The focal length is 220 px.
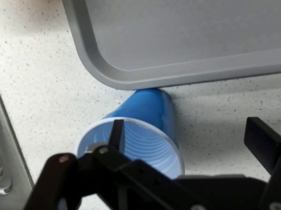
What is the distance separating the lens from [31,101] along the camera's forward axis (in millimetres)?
321

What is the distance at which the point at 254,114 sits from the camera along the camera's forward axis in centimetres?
26.8

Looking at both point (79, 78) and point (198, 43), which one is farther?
point (79, 78)

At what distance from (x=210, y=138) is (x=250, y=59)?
111 millimetres

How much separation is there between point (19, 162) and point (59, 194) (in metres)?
0.339

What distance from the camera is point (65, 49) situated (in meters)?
0.279

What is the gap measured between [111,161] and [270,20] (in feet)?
0.711

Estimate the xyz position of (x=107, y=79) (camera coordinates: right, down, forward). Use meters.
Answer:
(-0.039, -0.031, 0.266)

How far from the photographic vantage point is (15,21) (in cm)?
27.6

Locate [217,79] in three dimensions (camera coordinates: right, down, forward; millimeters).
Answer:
(84, -28, 243)

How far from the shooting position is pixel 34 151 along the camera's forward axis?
0.358 meters

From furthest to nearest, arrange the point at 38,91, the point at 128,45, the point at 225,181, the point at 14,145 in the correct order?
the point at 14,145, the point at 38,91, the point at 128,45, the point at 225,181

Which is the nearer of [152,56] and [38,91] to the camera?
[152,56]

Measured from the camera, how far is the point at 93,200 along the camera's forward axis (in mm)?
379

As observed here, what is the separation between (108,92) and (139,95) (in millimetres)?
64

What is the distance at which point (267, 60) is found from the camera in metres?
0.229

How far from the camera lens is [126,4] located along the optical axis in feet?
0.792

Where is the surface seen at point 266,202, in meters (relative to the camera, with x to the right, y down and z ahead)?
(0.040, 0.031, 0.072)

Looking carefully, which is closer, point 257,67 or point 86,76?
point 257,67

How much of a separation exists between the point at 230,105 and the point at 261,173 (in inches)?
4.29

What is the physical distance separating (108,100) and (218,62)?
144mm

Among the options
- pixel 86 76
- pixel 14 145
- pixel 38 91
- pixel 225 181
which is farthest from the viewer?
pixel 14 145

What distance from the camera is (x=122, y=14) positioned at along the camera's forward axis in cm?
24.7
